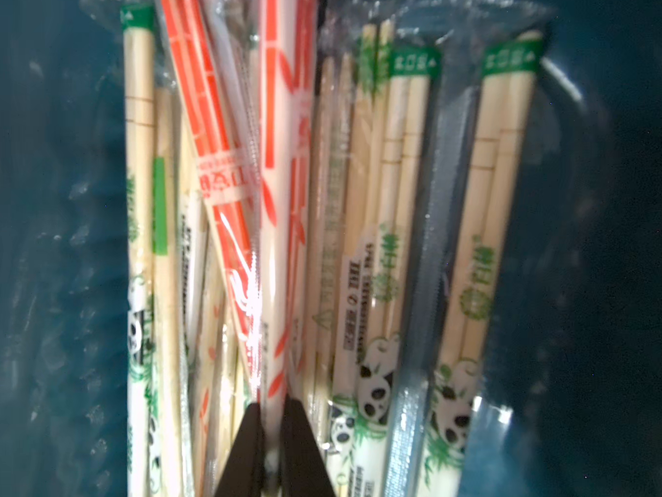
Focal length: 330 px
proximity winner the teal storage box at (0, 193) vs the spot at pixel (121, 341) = the teal storage box at (0, 193)
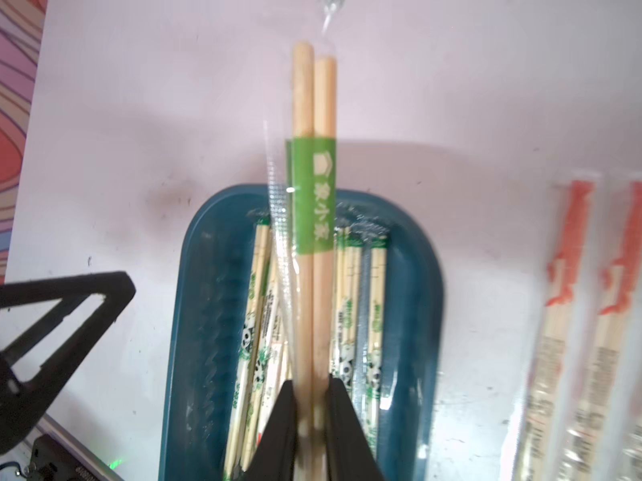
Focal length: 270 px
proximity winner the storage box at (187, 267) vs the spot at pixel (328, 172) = the spot at pixel (328, 172)
